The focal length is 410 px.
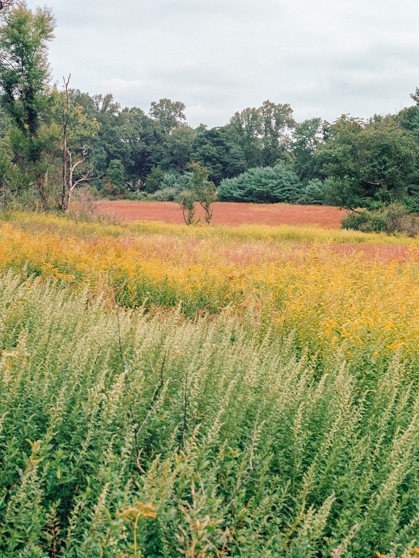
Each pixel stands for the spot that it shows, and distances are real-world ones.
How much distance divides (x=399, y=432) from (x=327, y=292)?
2.73m

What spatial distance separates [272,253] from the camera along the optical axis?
1094 centimetres

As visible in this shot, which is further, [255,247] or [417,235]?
[417,235]

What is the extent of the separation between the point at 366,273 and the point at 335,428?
5.88 m

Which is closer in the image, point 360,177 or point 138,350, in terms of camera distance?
point 138,350

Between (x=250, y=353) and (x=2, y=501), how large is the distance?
2113mm

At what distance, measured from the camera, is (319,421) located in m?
2.87

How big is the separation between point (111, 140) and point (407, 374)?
7764 centimetres

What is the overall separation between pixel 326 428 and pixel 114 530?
1.65m

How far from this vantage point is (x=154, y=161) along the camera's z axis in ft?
252

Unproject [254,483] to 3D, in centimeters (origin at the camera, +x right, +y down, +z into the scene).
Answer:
(25, 114, 226)

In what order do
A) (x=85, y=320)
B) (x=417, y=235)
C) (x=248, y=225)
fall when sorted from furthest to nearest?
(x=248, y=225), (x=417, y=235), (x=85, y=320)

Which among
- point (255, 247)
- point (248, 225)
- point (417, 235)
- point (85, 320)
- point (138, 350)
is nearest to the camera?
point (138, 350)

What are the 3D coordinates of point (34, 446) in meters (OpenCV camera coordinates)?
(-0.72, 0.69, 1.66)

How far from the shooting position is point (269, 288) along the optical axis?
683 centimetres

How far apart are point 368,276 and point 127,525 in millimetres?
7014

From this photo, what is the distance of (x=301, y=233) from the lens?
68.0ft

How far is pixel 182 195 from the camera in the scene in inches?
1048

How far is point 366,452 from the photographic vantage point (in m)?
2.40

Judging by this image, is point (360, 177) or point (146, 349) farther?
point (360, 177)

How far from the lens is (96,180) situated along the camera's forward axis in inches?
2675

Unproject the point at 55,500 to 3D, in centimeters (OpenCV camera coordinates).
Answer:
(-78, 112, 206)

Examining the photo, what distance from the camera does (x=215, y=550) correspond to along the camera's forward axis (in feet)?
5.83
